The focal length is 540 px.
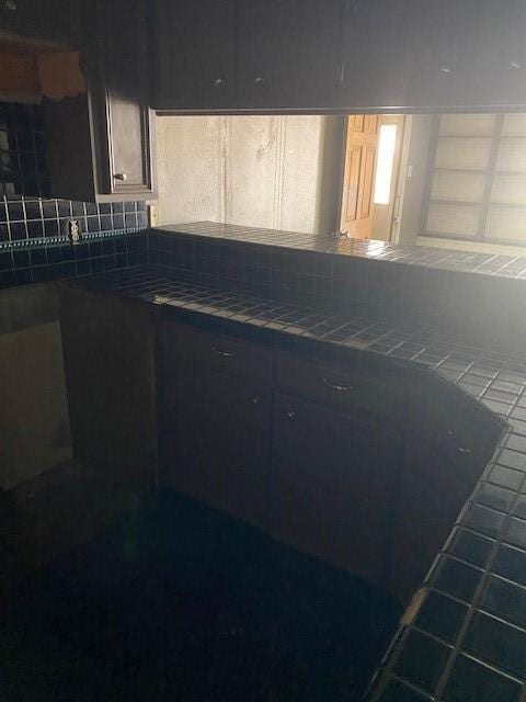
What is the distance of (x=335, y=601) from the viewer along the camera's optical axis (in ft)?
6.11

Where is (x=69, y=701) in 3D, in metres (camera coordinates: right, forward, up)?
(-0.53, 1.48, -0.96)

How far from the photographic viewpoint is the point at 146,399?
2.24 m

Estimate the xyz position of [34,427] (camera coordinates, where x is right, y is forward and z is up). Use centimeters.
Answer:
(-102, 239, -34)

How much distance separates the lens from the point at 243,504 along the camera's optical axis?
2129 millimetres

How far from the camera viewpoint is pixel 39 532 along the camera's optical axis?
2.15 metres

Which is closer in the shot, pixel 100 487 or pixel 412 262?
pixel 412 262

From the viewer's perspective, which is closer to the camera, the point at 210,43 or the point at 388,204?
the point at 210,43

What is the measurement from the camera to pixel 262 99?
2018 millimetres

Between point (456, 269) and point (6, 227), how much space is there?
174 cm

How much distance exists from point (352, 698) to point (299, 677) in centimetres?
16

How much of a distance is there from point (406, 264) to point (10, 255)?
157 cm

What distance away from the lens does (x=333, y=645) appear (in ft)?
5.54

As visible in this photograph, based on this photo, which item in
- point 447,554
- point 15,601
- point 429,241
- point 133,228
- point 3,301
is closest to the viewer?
point 447,554

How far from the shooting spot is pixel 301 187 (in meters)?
4.04

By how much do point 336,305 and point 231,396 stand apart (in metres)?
0.57

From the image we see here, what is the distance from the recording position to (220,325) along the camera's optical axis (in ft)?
6.61

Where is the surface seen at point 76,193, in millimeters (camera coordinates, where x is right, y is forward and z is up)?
(-733, 2109, 617)

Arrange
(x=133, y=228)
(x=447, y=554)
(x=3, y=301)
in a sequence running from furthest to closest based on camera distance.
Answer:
(x=133, y=228), (x=3, y=301), (x=447, y=554)

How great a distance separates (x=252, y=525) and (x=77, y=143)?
1.65 m

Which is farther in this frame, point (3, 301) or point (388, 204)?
point (388, 204)

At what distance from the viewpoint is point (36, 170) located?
2.17m

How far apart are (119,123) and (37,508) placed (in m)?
1.61
